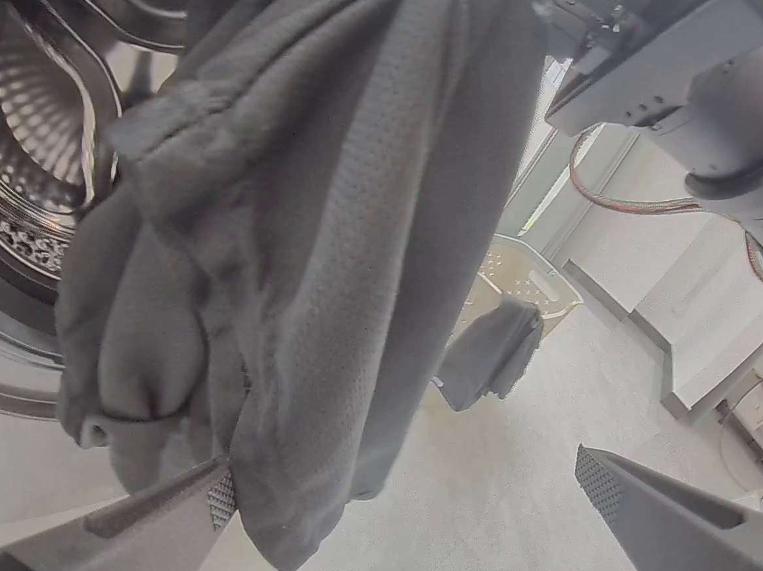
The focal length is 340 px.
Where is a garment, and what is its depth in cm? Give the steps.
Location: (494, 348)
Edge pixels: (447, 401), (538, 309)
Span in pixels = √((538 − 447)² + (401 − 309)²) = 129 px
True span ≈ 24.8 cm
Depth = focal length × true span / span in pixels = 340 × 24.8 / 129 = 65.4 cm
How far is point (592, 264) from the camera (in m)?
2.189
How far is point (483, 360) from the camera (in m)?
0.610
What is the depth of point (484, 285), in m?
0.615
